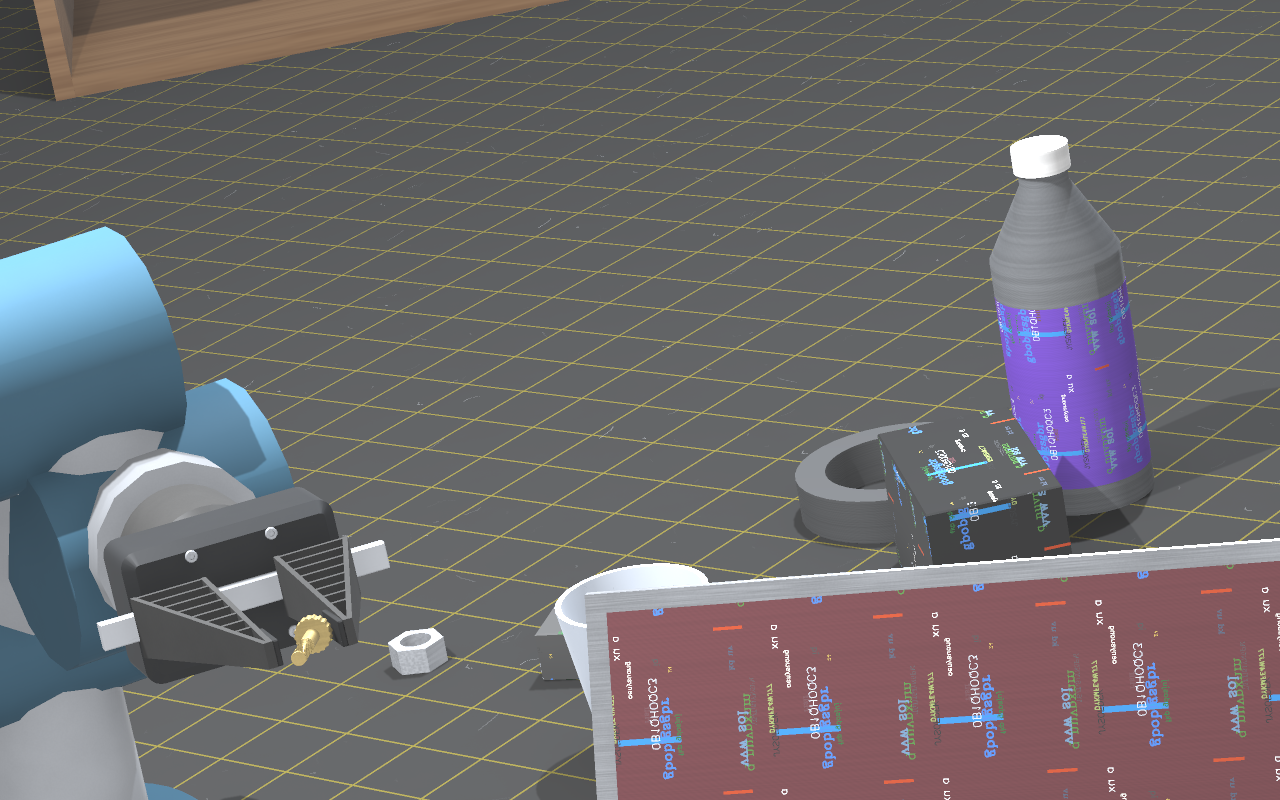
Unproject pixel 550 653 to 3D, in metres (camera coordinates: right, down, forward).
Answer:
(-0.045, 0.128, 2.366)

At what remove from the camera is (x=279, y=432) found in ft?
9.150

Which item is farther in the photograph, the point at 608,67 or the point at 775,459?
the point at 608,67

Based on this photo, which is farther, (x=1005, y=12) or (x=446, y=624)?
(x=1005, y=12)

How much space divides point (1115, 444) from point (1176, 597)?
0.581 metres

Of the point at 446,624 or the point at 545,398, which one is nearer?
the point at 446,624

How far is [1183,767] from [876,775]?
12.4 centimetres

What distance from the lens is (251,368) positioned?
9.538 feet

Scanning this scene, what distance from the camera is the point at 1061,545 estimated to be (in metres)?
2.317

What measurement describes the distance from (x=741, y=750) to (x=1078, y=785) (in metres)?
0.139

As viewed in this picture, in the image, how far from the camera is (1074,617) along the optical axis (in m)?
1.878

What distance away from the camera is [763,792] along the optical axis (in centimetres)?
190.5

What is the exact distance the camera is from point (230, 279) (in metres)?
3.082

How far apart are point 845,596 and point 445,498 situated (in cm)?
76.2

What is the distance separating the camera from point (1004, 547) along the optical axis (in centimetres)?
231.3

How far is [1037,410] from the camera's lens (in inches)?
96.19

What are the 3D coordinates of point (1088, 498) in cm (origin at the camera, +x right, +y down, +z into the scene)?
(23.4, 5.1, 245.2)
